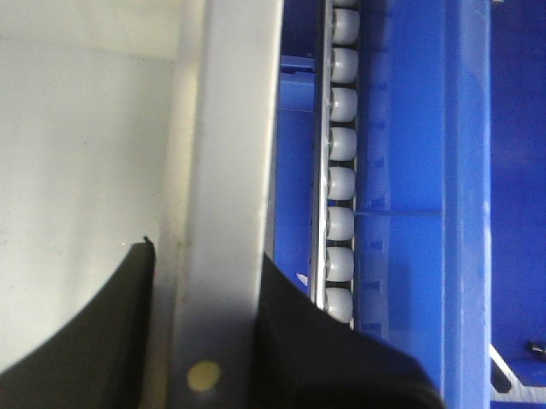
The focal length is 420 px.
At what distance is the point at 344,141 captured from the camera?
0.343 metres

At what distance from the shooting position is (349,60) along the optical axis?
0.359m

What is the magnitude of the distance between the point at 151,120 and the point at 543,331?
34.3 centimetres

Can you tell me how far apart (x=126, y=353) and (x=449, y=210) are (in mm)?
166

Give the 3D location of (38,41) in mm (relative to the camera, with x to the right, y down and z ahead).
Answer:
(-146, -93, 268)

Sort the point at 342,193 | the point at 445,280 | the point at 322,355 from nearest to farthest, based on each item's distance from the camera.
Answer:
the point at 322,355 → the point at 445,280 → the point at 342,193

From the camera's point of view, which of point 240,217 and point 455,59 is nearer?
point 240,217

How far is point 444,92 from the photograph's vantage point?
0.210m

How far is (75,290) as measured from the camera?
11.03 inches

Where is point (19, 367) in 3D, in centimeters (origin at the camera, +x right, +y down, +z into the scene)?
(-3.6, 2.6, 6.2)

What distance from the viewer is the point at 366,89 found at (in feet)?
1.146

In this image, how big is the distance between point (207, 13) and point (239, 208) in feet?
0.131

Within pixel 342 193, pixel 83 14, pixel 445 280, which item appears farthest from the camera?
pixel 342 193

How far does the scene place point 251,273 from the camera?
0.082 meters

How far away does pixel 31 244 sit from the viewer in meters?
0.272

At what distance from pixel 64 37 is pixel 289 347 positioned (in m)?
0.271

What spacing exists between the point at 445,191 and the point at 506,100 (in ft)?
0.692

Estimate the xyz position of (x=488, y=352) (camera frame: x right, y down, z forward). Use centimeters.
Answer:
(8.9, 6.7, 17.5)

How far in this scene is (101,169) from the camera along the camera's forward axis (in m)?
0.294

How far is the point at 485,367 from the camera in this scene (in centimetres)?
17.3

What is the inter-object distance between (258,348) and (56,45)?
0.876 ft

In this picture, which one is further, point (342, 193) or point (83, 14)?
point (342, 193)

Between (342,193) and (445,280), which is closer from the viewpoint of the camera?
(445,280)
